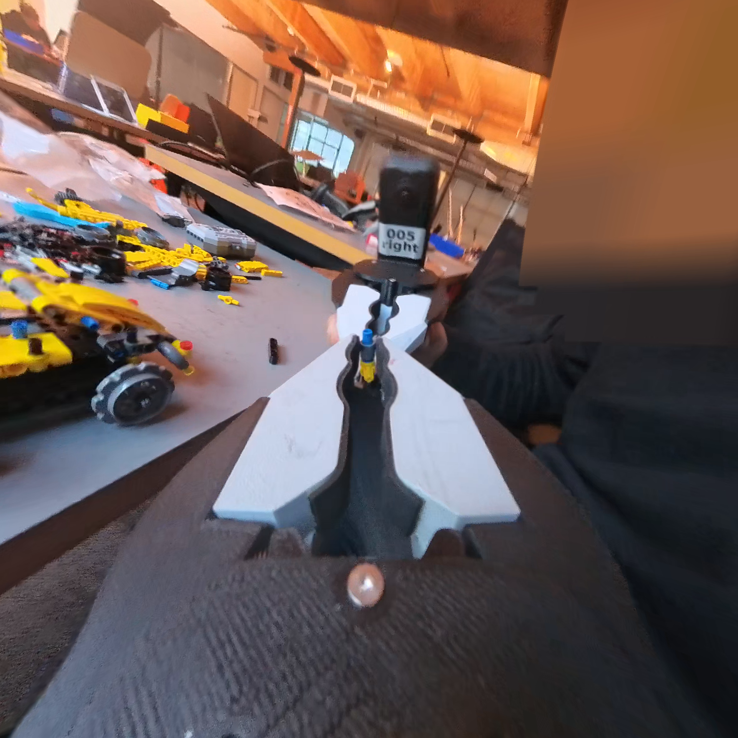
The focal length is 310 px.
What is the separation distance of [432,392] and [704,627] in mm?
169

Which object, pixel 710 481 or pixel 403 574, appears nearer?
pixel 403 574

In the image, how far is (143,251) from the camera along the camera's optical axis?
0.382 meters

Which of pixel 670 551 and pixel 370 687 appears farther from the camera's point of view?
pixel 670 551

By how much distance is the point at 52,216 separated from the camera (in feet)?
1.212

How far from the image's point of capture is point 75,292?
0.174m

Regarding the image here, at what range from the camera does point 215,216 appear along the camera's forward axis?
0.774m

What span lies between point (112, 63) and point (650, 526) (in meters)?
2.432

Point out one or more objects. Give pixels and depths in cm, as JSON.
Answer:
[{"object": "yellow vehicle model", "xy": [60, 351], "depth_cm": 15.4}]

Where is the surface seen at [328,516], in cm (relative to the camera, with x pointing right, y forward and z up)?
(-1.0, 7.3, -3.5)

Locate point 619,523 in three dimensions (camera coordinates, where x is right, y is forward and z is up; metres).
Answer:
(0.153, 0.189, -0.094)

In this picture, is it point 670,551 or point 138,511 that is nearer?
point 670,551

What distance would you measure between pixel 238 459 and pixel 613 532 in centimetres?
22.6

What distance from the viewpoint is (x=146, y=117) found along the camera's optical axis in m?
1.802

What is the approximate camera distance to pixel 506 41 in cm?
300.5

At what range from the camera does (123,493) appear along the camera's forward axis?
0.161 meters

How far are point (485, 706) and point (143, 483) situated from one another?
0.192m

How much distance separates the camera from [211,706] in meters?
0.039
